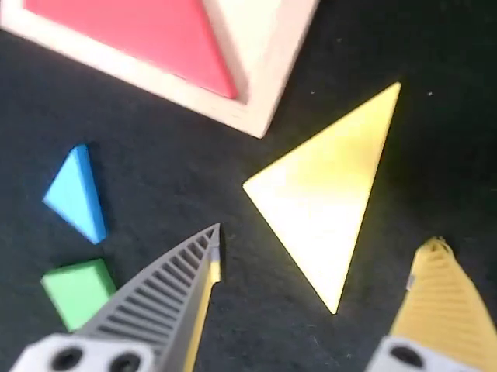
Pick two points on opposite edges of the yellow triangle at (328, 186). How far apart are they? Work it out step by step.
Physical span ~ 4.5 cm
Edge pixels: (264, 168), (368, 198)
Apparent span = sqrt((368 - 264)**2 + (198 - 168)**2) = 108 px
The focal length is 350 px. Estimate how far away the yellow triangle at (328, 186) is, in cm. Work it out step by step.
Depth = focal length * physical span / apparent span = 350 * 4.5 / 108 = 14.6 cm
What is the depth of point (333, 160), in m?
0.141
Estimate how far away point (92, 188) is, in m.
0.185
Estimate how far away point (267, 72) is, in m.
0.140
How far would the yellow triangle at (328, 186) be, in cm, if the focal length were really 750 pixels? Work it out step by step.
Depth = focal length * physical span / apparent span = 750 * 4.5 / 108 = 31.2 cm
